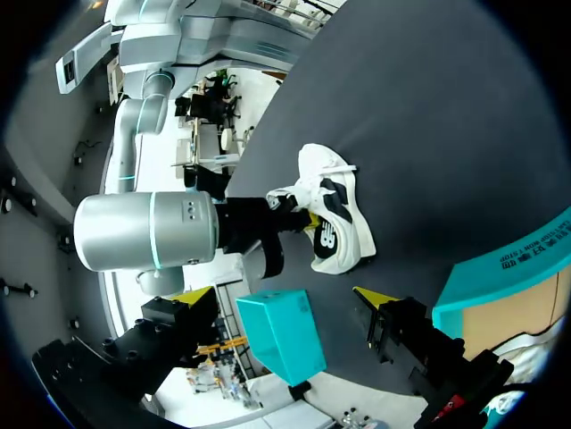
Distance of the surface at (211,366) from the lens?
228.6 cm
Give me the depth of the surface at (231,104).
308.5 cm
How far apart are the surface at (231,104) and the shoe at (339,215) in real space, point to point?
372.1 cm
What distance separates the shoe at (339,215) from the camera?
32.0 cm
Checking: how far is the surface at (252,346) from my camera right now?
71.6 cm
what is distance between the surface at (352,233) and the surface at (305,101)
38.2 cm
